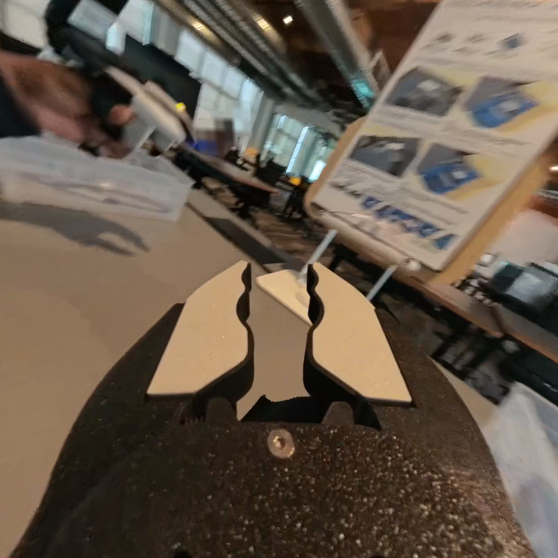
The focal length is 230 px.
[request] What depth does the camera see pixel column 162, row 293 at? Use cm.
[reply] The depth is 32.0 centimetres.
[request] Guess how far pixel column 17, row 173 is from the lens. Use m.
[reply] Pixel column 17, row 173 sits about 0.343 metres away.
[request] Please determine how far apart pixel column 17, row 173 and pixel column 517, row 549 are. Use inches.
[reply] Around 22.0 inches, point to point.
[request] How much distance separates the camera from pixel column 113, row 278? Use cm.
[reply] Maybe 30.6 centimetres.
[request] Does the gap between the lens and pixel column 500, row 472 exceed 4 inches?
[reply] yes
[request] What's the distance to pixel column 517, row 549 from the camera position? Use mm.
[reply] About 41 millimetres.
